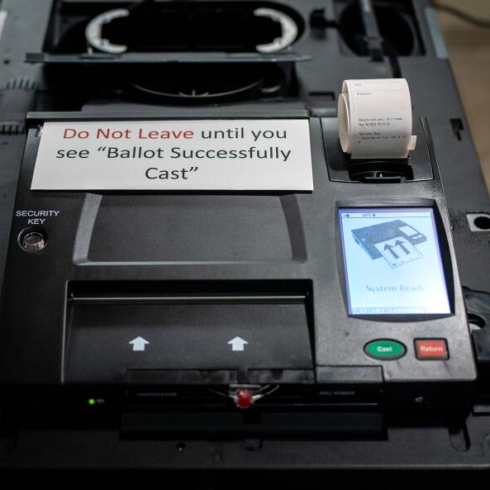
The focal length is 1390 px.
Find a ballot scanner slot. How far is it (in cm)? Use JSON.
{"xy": [187, 333], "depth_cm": 130.8}
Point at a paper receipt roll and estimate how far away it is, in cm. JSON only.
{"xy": [375, 118], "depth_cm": 139.5}
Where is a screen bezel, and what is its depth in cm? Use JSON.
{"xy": [442, 254], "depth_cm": 134.6}
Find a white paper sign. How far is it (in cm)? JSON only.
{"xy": [174, 154], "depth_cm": 142.3}
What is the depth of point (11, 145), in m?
1.55
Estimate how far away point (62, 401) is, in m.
1.28
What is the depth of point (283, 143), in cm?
142.5
